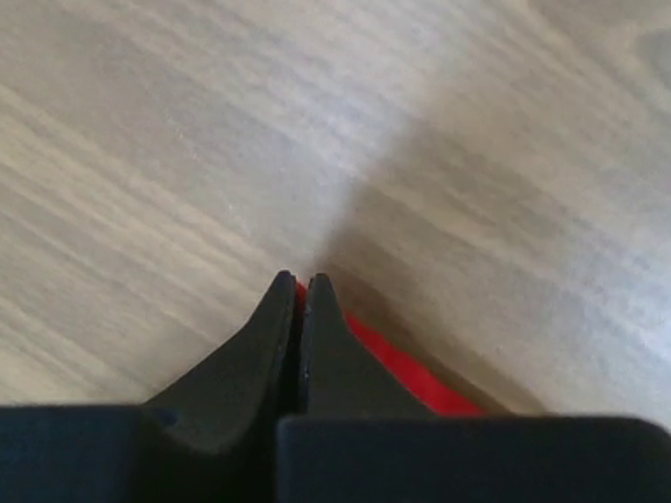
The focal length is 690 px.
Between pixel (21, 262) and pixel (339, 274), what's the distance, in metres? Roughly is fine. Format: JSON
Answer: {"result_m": 0.10}
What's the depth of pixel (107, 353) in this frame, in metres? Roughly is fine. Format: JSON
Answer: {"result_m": 0.21}
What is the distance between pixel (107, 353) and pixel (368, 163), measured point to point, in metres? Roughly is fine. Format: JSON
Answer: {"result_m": 0.11}
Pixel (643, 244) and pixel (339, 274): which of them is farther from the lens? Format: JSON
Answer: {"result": "pixel (339, 274)"}
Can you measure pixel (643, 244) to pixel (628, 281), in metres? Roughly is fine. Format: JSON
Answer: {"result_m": 0.01}
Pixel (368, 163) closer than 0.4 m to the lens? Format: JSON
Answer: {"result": true}
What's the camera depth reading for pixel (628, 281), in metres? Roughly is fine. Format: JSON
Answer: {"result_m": 0.16}
